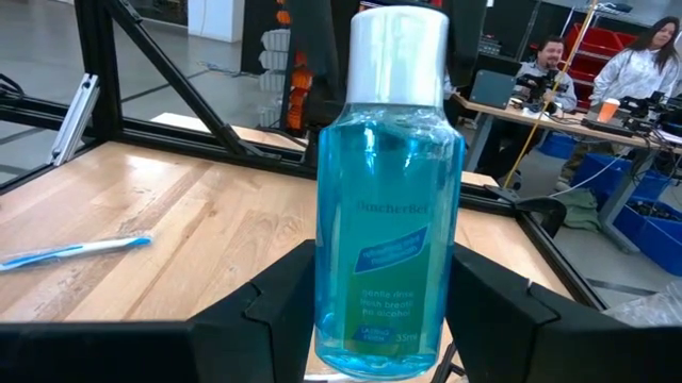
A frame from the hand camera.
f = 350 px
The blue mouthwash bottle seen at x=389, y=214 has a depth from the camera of 8 cm.
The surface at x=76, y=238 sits 37 cm from the camera.
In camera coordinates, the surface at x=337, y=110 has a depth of 52 cm.
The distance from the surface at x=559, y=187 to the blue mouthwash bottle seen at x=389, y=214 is 354 cm.
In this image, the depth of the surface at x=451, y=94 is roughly 208 cm.
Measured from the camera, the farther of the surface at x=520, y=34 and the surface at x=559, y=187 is the surface at x=520, y=34.
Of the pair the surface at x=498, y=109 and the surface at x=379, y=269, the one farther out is the surface at x=498, y=109.
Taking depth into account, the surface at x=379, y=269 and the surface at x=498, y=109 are 223 cm apart.
